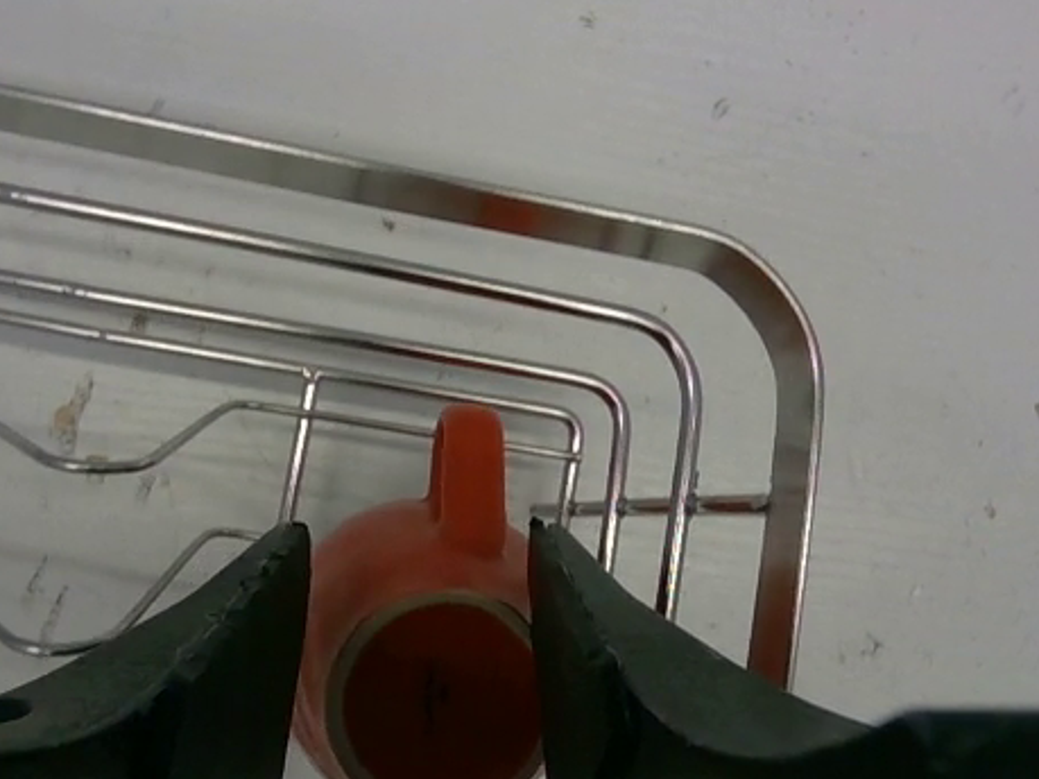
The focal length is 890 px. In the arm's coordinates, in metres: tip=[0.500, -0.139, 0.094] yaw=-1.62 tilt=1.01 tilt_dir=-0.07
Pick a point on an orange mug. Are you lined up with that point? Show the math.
Orange mug: pixel (417, 716)
Spot straight below the gripper: (411, 592)
Offset right in the picture ≈ 0.002 m
Offset up in the picture ≈ -0.018 m
Picture right, in the arm's axes = (cos(yaw), sin(yaw)) = (cos(-1.62), sin(-1.62)) = (-0.049, -0.999)
Picture up, in the arm's axes = (-sin(yaw), cos(yaw)) = (0.999, -0.049)
Move = offset right * picture right + offset up * picture up = 0.002 * (-0.049, -0.999) + (-0.018) * (0.999, -0.049) = (-0.018, -0.001) m
Target = tip + move = (0.500, -0.139) + (-0.018, -0.001) = (0.482, -0.140) m
Distance to move = sqrt((-0.018)^2 + (-0.001)^2) = 0.018 m
Lined up (within 0.02 m)? 0.018 < 0.02, so yes
